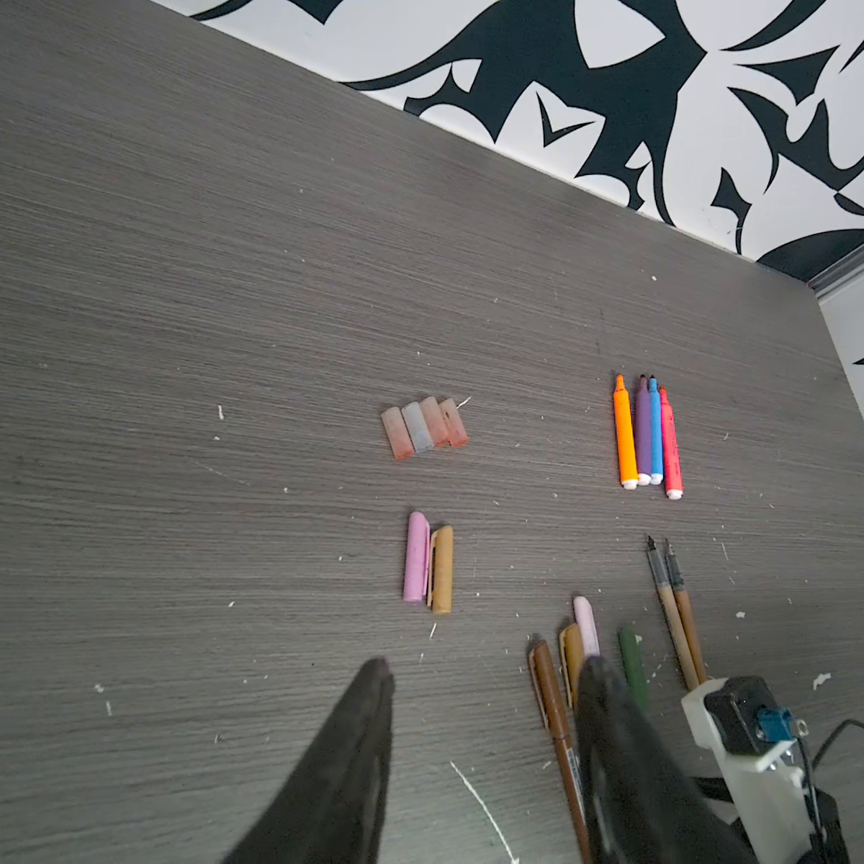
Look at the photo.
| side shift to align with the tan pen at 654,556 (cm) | right 16.3 |
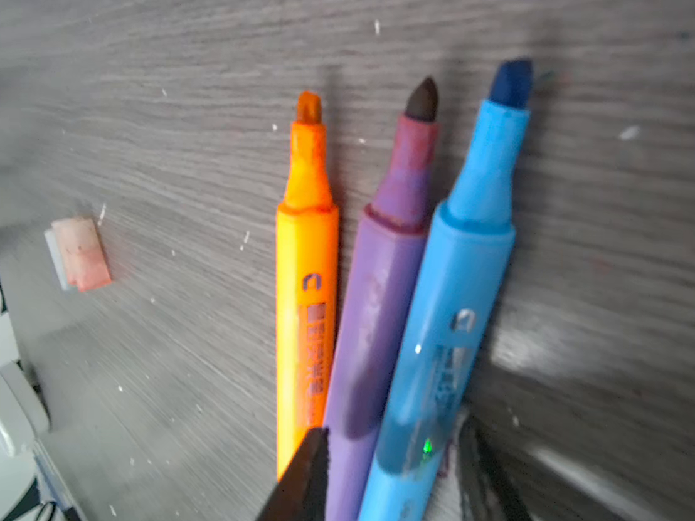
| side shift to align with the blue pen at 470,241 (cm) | right 1.3 |
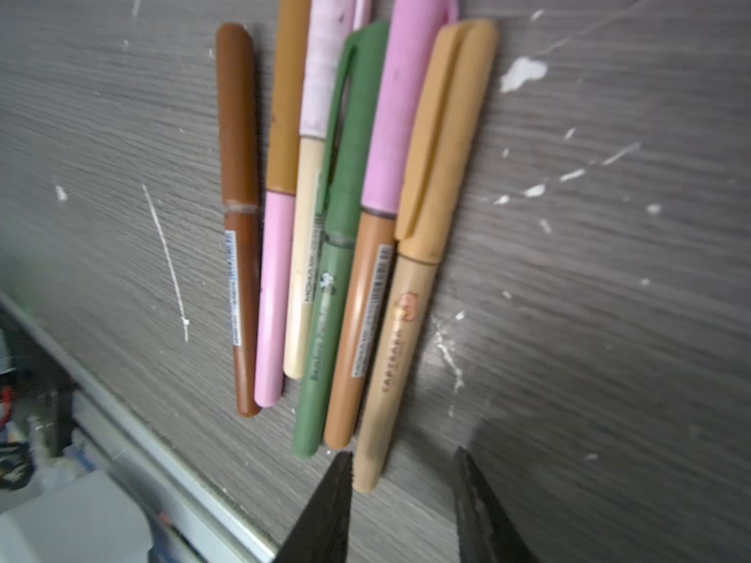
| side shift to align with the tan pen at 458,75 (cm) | right 1.4 |
